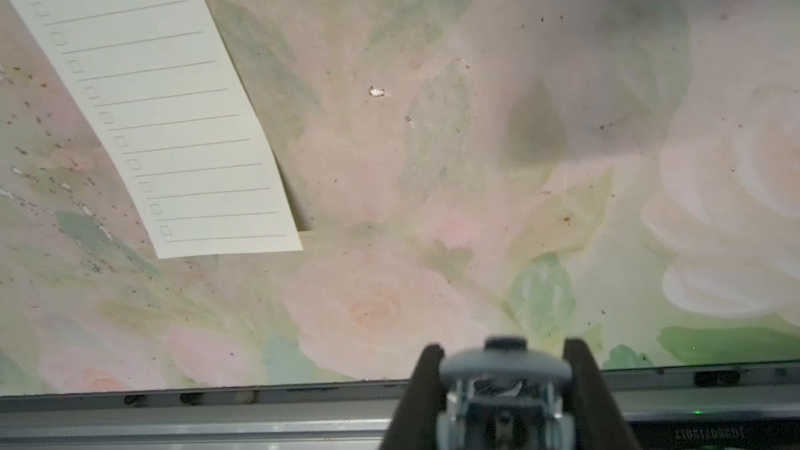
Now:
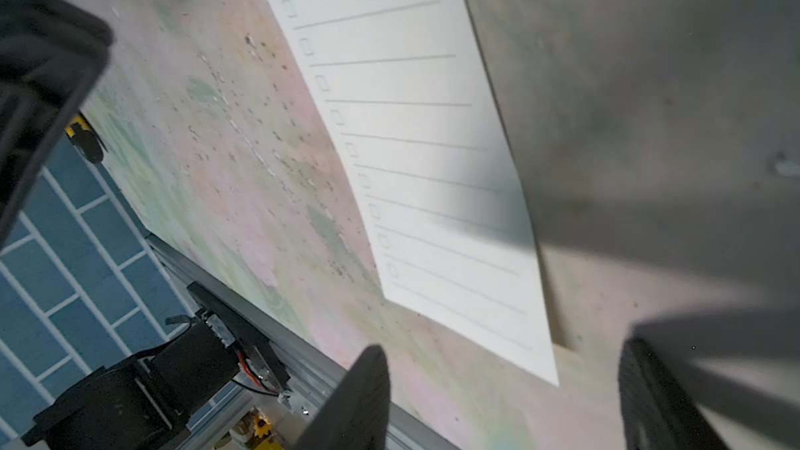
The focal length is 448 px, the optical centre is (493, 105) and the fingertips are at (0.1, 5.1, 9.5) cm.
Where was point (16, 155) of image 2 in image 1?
out of view
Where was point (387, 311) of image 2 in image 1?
[156, 282]
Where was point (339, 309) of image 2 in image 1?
[93, 314]
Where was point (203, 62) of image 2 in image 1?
out of view
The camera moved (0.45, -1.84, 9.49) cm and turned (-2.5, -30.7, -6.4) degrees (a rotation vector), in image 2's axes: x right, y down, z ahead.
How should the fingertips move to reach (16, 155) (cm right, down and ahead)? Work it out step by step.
Match in image 1: out of view, so can't triangulate
Depth ≈ 9.5 cm
Right of the camera = (x − centre x) × depth ÷ focal length = (16 − 493) × 9.5 ÷ 448 = -10.1 cm
Down from the camera = (y − centre y) × depth ÷ focal length = (155 − 105) × 9.5 ÷ 448 = 1.1 cm
From the fingertips = (right, down, depth) − fingertips = (-10.1, 1.1, 9.5) − (0.1, 5.1, 9.5) = (-10.2, -4.0, 0.0) cm
Between the fingers? no
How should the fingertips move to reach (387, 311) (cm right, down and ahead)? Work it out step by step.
Match in image 1: (156, 282)
Lens distortion: small
With the camera's turn undone = (156, 282) rotated by (2.5, 30.7, 6.4) degrees = (434, 208)
Parallax in y = 208 − 311 = -103 px
Pixels from centre = 208 − 105 = 103 px
Depth = (focal length × move down − pixels from centre × move ahead) ÷ parallax = (448 × (-1.84) − 103 × 9.49) ÷ (-103) = (-824.32 − 977.47) ÷ (-103) = -1801.79 ÷ (-103) = 17.5 cm
Right of the camera ≈ -4.2 cm
Down from the camera ≈ 7.5 cm
From the fingertips = (right, down, depth) − fingertips = (-4.2, 7.5, 17.5) − (0.1, 5.1, 9.5) = (-4.3, 2.4, 8.0) cm
Between the fingers? no
